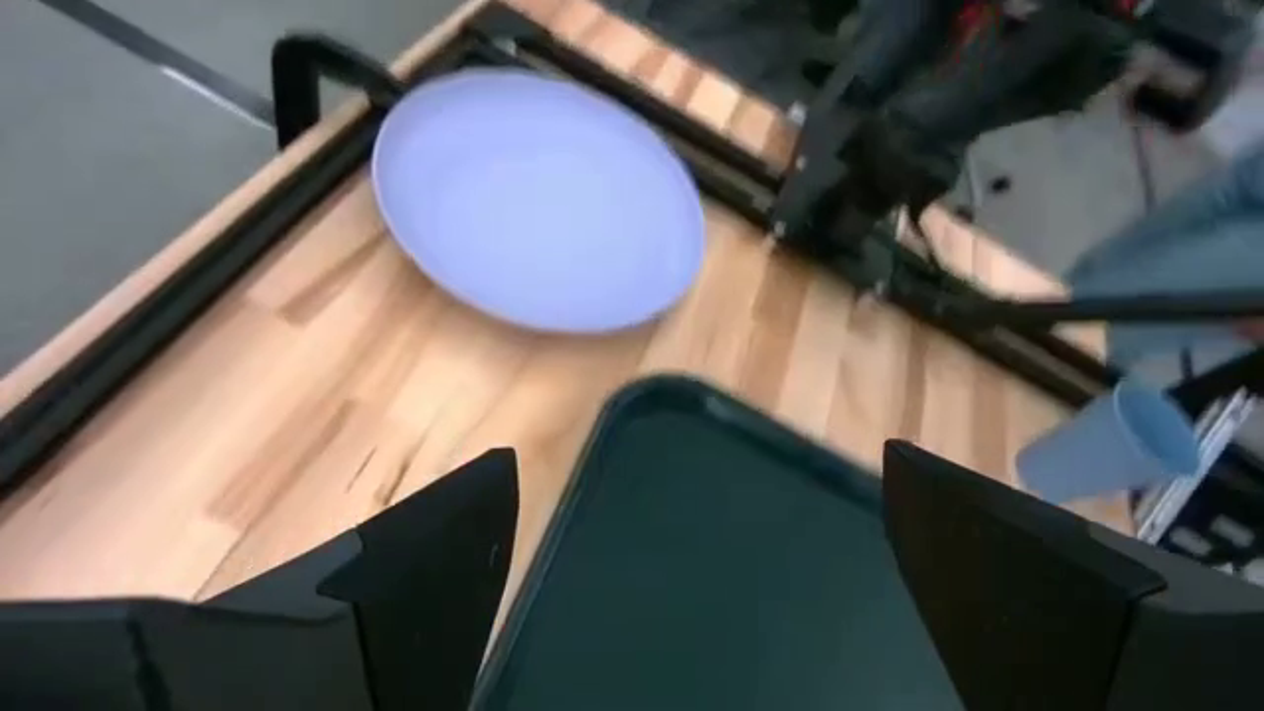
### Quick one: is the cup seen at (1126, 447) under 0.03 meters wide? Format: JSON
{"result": false}

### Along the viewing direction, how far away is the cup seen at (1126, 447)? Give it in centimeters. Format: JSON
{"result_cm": 48.1}

